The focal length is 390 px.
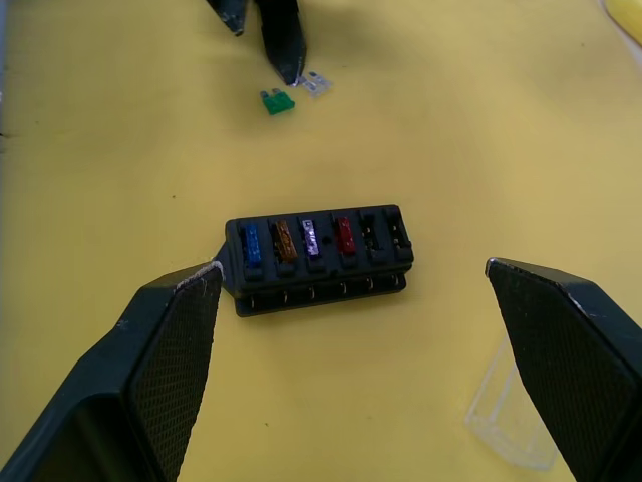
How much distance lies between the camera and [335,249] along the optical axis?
0.635ft

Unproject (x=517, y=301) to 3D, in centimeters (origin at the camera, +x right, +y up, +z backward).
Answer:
(4.5, -1.5, -9.0)

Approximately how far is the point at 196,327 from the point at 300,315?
12.7cm

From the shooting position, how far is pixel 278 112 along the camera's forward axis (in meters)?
0.252

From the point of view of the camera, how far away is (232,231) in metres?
0.191

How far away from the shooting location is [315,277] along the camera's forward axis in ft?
0.613

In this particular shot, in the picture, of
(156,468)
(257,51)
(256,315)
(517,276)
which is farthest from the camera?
(257,51)

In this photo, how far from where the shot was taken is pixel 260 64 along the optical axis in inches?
10.48

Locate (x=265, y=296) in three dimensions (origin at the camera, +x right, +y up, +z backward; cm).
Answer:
(-2.7, -2.9, -19.3)

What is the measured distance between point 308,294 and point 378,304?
0.148ft

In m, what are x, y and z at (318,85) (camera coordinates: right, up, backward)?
(-0.002, 0.104, -0.270)

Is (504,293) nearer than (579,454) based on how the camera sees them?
No

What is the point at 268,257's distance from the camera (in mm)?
186

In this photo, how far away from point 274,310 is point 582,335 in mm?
146

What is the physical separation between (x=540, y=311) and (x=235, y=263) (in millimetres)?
135

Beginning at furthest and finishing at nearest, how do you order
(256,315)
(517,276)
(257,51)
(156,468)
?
(257,51), (256,315), (517,276), (156,468)

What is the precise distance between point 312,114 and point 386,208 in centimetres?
9.4

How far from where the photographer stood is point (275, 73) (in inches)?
10.41

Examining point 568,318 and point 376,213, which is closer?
point 568,318

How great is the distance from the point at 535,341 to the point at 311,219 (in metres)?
0.129

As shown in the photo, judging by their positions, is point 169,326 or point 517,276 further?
point 517,276

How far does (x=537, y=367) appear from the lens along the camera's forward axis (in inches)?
3.23

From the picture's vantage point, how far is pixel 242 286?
17.9 cm
